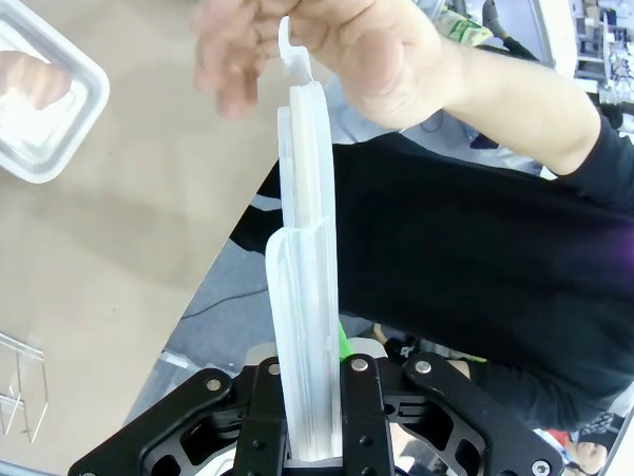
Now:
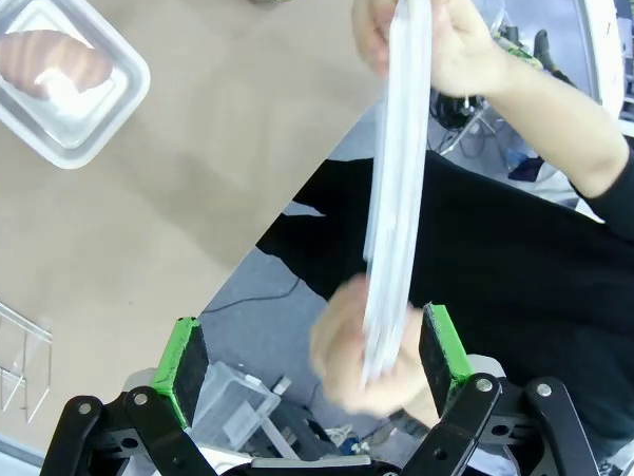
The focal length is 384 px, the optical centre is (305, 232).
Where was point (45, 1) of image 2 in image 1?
[0, 23]
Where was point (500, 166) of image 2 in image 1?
[461, 136]
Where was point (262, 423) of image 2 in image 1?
hidden
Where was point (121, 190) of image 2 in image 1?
[92, 199]
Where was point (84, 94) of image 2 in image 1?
[46, 109]
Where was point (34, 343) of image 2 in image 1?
[26, 363]
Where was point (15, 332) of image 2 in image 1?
[7, 355]
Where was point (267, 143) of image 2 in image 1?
[228, 136]
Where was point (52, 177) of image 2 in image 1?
[24, 195]
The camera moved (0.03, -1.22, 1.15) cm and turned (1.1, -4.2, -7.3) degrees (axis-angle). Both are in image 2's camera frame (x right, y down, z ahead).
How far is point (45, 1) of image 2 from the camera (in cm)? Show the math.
In image 1: (0, 23)
Lens distortion: too large to triangulate
Depth ≈ 28.6 cm
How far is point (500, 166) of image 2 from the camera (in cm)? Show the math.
In image 1: (461, 136)
Lens distortion: too large to triangulate
Depth ≈ 236.3 cm
